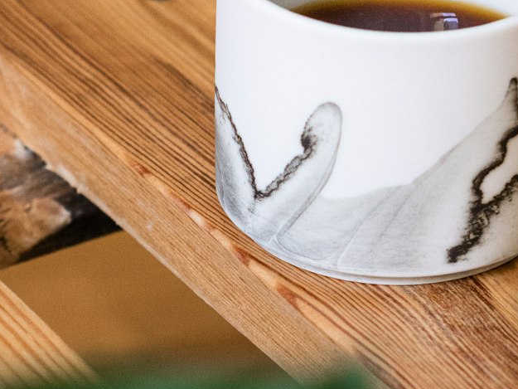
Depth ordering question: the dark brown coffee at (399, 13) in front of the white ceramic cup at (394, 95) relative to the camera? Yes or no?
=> no
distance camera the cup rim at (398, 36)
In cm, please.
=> The range from the camera to the cup rim at (398, 36) is 46.4 cm.
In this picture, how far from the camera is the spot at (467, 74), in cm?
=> The distance from the camera to the spot at (467, 74) is 46.9 cm.
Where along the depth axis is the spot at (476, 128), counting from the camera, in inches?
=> The spot at (476, 128) lies at roughly 18.8 in from the camera.
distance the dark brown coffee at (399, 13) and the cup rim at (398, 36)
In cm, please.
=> The direct distance between the dark brown coffee at (399, 13) and the cup rim at (398, 36) works out to 8.0 cm.
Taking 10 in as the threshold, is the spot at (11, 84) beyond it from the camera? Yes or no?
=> yes
